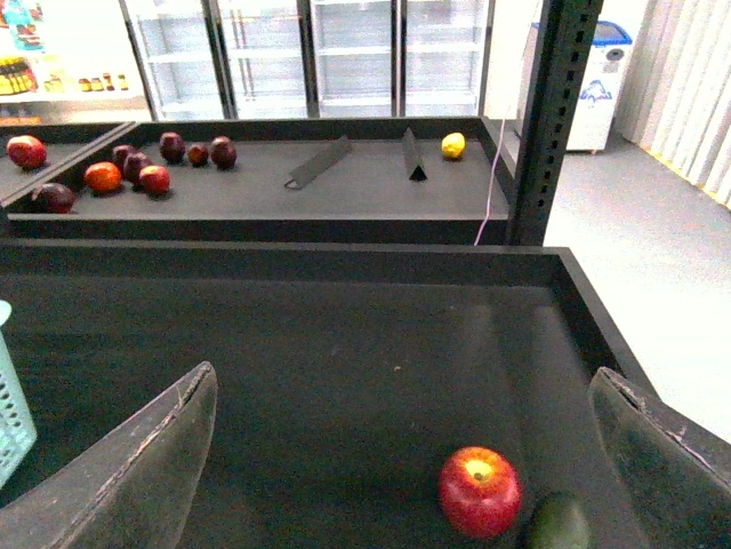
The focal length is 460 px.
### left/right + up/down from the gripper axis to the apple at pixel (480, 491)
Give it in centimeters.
right by 10.0 centimeters, then down by 32.0 centimeters

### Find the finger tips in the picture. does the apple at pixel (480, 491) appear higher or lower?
lower

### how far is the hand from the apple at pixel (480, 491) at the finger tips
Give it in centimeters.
38.9 centimeters

